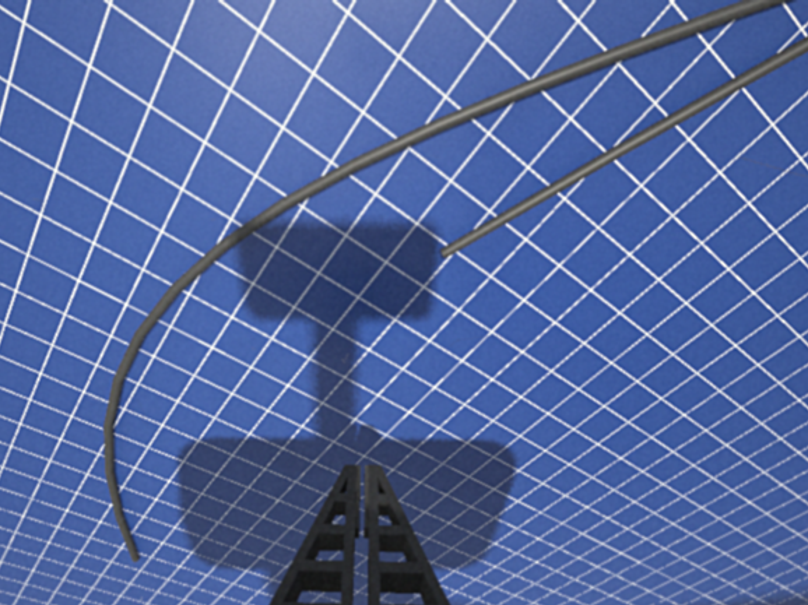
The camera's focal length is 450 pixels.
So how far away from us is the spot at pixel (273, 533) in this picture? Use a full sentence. The spot at pixel (273, 533) sits 211mm from the camera.
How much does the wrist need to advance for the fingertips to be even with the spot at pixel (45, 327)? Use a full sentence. Only counting the approach direction, the spot at pixel (45, 327) is forward of the fingertip plane by 33mm.
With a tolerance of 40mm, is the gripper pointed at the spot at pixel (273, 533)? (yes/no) no
